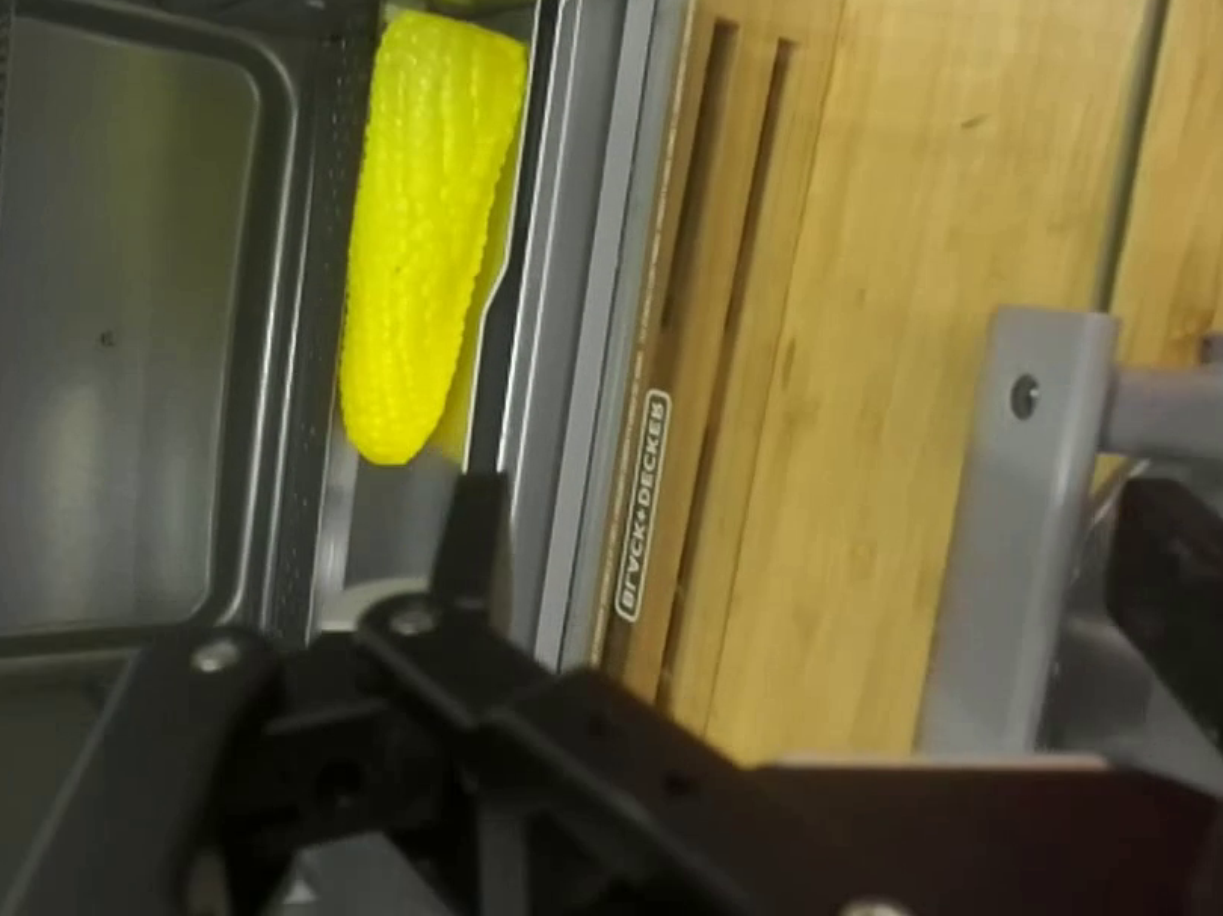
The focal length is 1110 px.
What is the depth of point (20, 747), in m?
0.421
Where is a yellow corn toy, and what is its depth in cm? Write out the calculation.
Pixel: (435, 231)
Endpoints: (399, 465), (459, 19)
Span in the image = √((459 - 399)² + (465 - 19)²) = 450 px
Physical span ≈ 15.8 cm
Distance = focal length × physical span / span in the image = 1110 × 15.8 / 450 = 39.0 cm
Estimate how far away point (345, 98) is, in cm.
43.5
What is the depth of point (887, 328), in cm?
31.1
